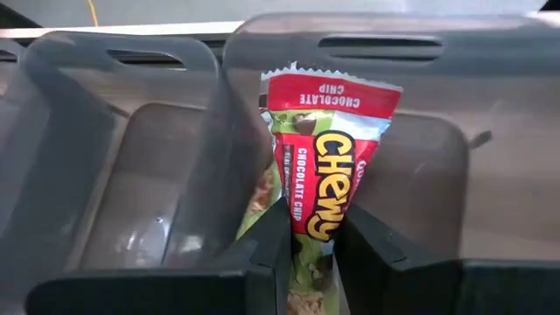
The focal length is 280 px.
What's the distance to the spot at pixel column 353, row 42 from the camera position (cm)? 13.6 cm
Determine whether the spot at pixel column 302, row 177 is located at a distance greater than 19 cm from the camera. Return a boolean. false
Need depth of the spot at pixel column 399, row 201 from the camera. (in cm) 17.4 cm
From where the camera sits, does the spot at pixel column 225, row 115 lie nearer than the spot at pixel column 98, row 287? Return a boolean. false
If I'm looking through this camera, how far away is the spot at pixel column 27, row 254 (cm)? 19.3 cm
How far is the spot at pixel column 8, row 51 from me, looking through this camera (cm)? 20.6 cm
